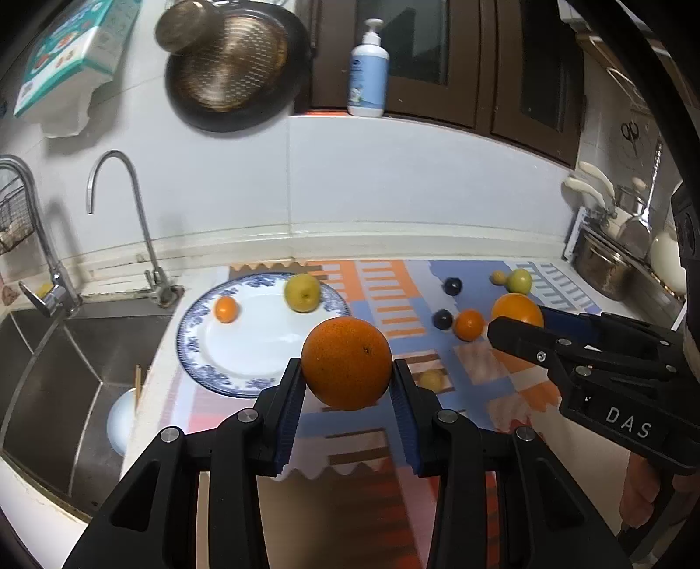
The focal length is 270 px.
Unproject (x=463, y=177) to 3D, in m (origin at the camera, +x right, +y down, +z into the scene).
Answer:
(0.219, -0.226, 0.438)

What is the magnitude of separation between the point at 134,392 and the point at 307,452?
39.0cm

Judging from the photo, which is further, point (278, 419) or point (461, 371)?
point (461, 371)

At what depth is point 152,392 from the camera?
0.751ft

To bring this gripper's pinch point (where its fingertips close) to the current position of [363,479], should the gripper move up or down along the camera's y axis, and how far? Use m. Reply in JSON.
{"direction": "down", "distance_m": 0.115}

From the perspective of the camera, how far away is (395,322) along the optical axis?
1.138 ft

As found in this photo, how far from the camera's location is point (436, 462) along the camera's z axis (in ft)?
0.203

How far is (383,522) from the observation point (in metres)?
0.152

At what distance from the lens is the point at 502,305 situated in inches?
5.70

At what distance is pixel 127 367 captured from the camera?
39.6 centimetres

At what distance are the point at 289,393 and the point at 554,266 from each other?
0.694 metres

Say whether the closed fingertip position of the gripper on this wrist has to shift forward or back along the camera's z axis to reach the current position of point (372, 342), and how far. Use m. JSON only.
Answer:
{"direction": "back", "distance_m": 0.026}

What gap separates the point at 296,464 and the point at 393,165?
0.441 meters

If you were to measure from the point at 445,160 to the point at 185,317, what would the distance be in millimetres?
488

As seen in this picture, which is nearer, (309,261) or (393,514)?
(393,514)

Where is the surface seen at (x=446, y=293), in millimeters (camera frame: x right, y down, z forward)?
(158, -6, 405)

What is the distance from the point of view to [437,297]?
397mm

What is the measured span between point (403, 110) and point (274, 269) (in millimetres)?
379

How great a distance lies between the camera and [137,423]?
194 millimetres

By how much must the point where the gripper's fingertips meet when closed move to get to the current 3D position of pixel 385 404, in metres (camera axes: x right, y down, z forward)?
(0.038, 0.070, 0.116)

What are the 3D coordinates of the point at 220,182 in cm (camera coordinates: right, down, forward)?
(-20.7, -18.8, 37.8)

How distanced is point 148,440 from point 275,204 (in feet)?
1.275

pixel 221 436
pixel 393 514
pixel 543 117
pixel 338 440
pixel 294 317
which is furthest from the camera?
pixel 543 117

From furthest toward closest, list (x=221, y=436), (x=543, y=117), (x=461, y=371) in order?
(x=543, y=117) → (x=461, y=371) → (x=221, y=436)

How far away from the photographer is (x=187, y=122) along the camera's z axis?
30.0cm

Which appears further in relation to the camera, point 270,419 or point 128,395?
point 128,395

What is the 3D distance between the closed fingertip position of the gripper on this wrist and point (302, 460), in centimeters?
12.8
